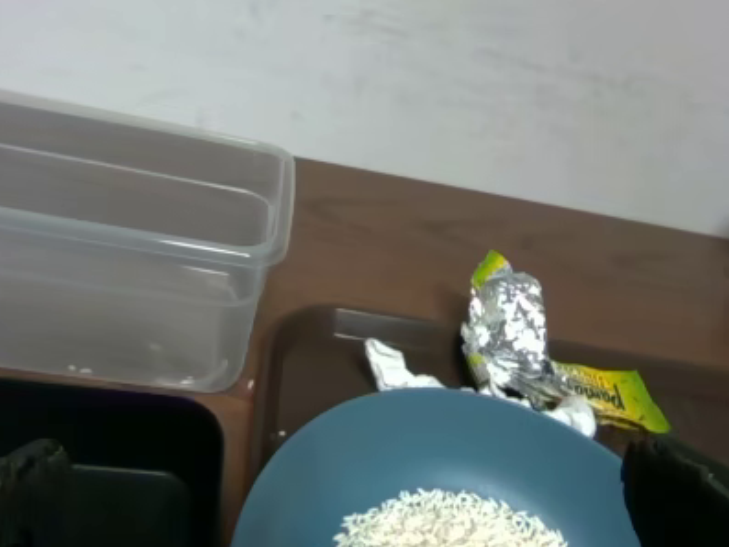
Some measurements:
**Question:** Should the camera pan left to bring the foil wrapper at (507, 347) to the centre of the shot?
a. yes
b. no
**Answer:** b

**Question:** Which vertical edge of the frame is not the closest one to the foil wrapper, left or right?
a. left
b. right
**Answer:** a

